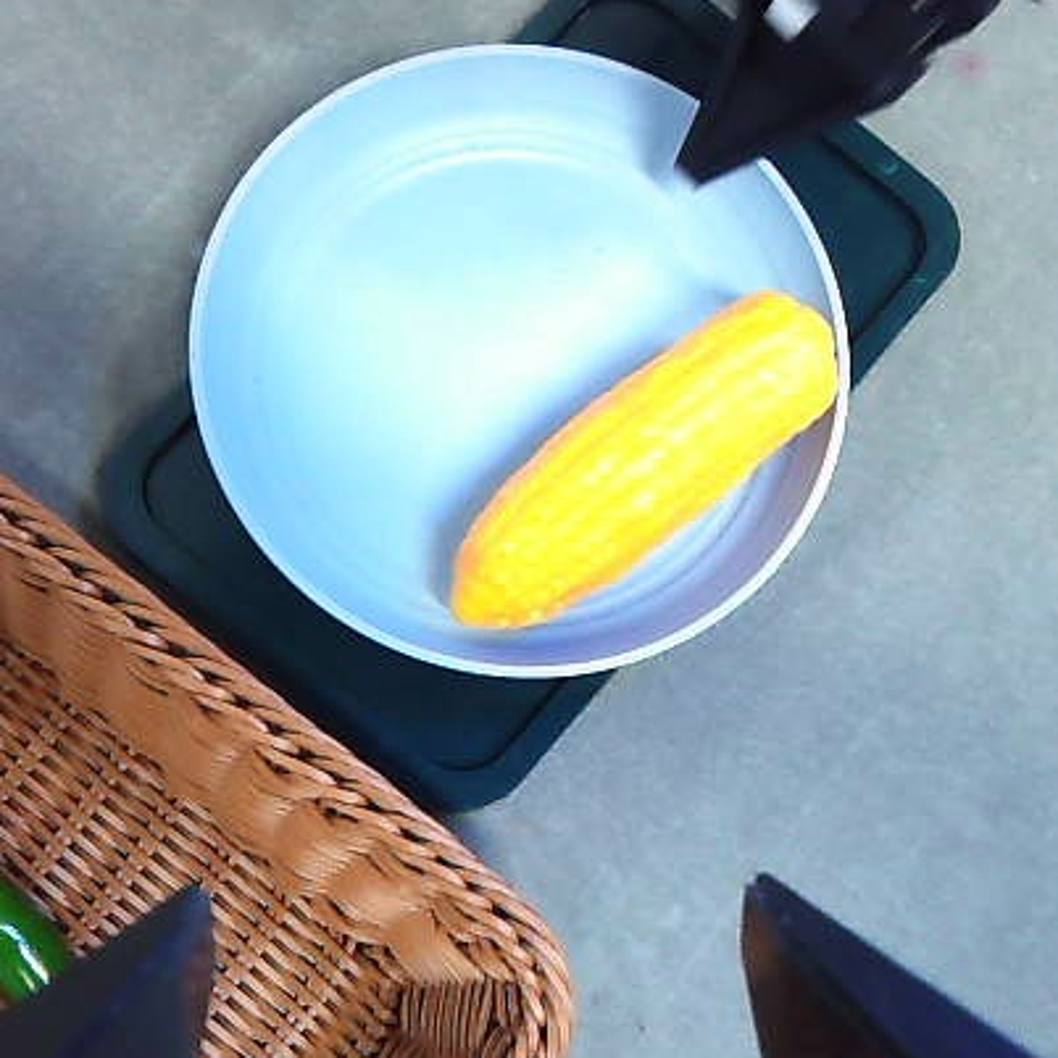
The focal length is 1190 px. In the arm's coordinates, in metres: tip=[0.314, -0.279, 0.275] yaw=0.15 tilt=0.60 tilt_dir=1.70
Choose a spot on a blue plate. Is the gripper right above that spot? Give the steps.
Blue plate: pixel (472, 238)
Spot straight below the gripper: (483, 921)
Offset right in the image ~ -0.002 m
Offset up in the image ~ 0.224 m
Image right, in the arm's axes = (cos(yaw), sin(yaw)) = (cos(0.15), sin(0.15)) = (0.989, 0.149)
Image up, in the arm's axes = (-sin(yaw), cos(yaw)) = (-0.149, 0.989)
Move = offset right * image right + offset up * image up = -0.002 * (0.989, 0.149) + 0.224 * (-0.149, 0.989) = (-0.035, 0.221) m
Target = tip + move = (0.314, -0.279) + (-0.035, 0.221) = (0.279, -0.058) m
Distance to move = sqrt((-0.035)**2 + 0.221**2) = 0.224 m
Lined up (within 0.02 m)? 0.224 >= 0.02, so no
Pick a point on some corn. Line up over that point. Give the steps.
Corn: pixel (688, 427)
Spot straight below the gripper: (483, 921)
Offset right in the image ~ 0.060 m
Offset up in the image ~ 0.139 m
Image right, in the arm's axes = (cos(yaw), sin(yaw)) = (cos(0.15), sin(0.15)) = (0.989, 0.149)
Image up, in the arm's axes = (-sin(yaw), cos(yaw)) = (-0.149, 0.989)
Move = offset right * image right + offset up * image up = 0.060 * (0.989, 0.149) + 0.139 * (-0.149, 0.989) = (0.039, 0.146) m
Target = tip + move = (0.314, -0.279) + (0.039, 0.146) = (0.353, -0.133) m
Distance to move = sqrt(0.039**2 + 0.146**2) = 0.151 m
Already lined up (within 0.02 m)? 0.151 >= 0.02, so no
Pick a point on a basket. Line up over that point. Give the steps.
Basket: pixel (51, 717)
Spot straight below the gripper: (483, 921)
Offset right in the image ~ -0.128 m
Offset up in the image ~ 0.061 m
Image right, in the arm's axes = (cos(yaw), sin(yaw)) = (cos(0.15), sin(0.15)) = (0.989, 0.149)
Image up, in the arm's axes = (-sin(yaw), cos(yaw)) = (-0.149, 0.989)
Move = offset right * image right + offset up * image up = -0.128 * (0.989, 0.149) + 0.061 * (-0.149, 0.989) = (-0.136, 0.041) m
Target = tip + move = (0.314, -0.279) + (-0.136, 0.041) = (0.178, -0.238) m
Distance to move = sqrt((-0.136)**2 + 0.041**2) = 0.142 m
Already lined up (within 0.02 m)? 0.142 >= 0.02, so no
